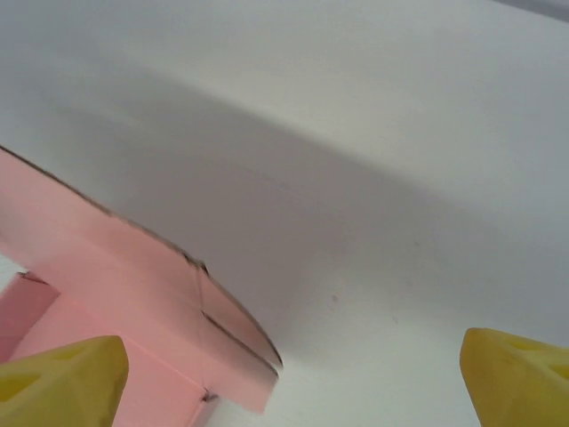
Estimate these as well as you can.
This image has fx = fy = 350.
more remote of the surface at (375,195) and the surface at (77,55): The surface at (77,55).
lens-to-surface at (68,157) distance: 29.9 centimeters.
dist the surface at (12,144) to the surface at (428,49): 38.6 centimeters.
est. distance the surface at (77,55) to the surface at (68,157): 11.4 centimeters.
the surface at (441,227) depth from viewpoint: 26.1 centimeters.
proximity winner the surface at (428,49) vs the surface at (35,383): The surface at (35,383).
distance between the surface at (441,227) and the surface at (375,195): 5.4 centimeters.
